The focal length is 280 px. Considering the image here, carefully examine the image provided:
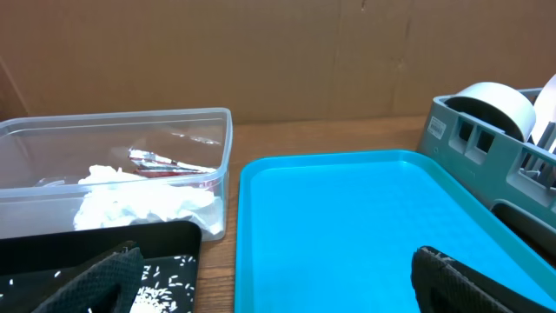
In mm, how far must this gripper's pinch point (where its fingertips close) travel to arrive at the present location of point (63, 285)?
58

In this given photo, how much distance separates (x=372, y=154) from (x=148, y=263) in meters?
0.36

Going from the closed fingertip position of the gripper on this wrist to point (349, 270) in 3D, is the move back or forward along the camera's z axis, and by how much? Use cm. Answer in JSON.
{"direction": "forward", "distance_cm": 19.2}

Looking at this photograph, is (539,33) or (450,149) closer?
(450,149)

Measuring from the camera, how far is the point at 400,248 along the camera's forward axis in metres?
0.31

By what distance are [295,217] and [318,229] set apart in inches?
1.33

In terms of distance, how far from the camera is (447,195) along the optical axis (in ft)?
1.29

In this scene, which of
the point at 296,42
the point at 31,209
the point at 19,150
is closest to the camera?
the point at 31,209

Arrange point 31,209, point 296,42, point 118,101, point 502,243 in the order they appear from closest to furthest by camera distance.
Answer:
point 31,209 → point 502,243 → point 296,42 → point 118,101

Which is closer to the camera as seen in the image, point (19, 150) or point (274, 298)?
point (274, 298)

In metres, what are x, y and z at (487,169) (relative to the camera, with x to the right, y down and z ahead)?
(0.264, 0.016, 0.354)

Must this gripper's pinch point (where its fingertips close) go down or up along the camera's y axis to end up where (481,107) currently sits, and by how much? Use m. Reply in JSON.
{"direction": "up", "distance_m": 0.101}

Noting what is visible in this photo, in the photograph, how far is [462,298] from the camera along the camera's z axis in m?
0.07

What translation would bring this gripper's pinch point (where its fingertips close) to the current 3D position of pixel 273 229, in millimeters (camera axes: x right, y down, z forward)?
(-7, 53, 243)

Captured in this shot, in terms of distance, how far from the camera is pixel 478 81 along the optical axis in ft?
2.05

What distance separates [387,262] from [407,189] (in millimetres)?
143

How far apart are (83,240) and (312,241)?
9.35 inches

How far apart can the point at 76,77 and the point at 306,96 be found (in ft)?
1.54

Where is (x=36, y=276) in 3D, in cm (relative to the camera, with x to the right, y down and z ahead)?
(-24.7, 12.1, 28.3)

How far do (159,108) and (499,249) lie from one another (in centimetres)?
61.4

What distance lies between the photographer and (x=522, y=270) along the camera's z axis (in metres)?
0.28

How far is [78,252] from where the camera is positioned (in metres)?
0.29

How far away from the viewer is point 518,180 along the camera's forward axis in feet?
1.05

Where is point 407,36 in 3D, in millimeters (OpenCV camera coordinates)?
(254, -243, 561)

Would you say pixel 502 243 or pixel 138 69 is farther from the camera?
pixel 138 69

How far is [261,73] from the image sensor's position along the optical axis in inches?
22.63

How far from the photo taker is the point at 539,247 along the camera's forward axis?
31.2cm
